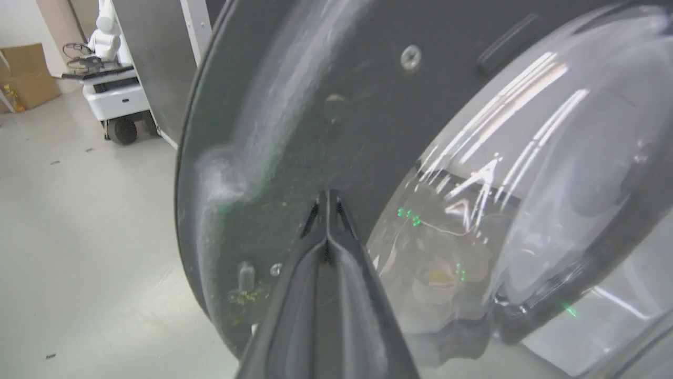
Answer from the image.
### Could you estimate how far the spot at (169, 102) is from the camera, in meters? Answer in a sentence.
The spot at (169, 102) has a depth from the camera of 1.175 meters.

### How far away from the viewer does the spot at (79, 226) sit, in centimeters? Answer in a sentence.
Looking through the camera, the spot at (79, 226) is about 97.9 centimeters away.

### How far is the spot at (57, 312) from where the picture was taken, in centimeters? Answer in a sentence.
In camera coordinates, the spot at (57, 312) has a depth of 68.3 centimeters.

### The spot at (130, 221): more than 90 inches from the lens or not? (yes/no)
No.

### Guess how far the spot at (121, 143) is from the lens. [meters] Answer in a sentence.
The distance between the lens and the spot at (121, 143) is 1.587 meters.

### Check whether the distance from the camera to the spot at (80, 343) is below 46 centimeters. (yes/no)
No.

